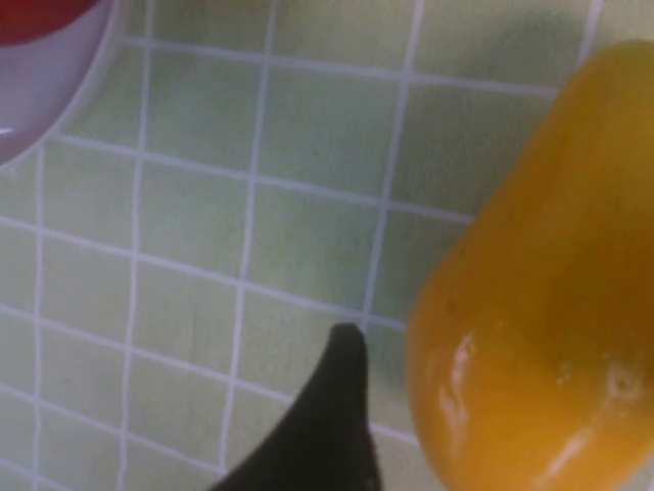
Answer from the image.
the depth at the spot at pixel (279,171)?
21.3 cm.
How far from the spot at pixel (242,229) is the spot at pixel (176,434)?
9.4 cm.
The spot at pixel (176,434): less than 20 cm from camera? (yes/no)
No.
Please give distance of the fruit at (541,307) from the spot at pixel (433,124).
7.2 cm.
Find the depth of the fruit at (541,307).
14.6 cm.
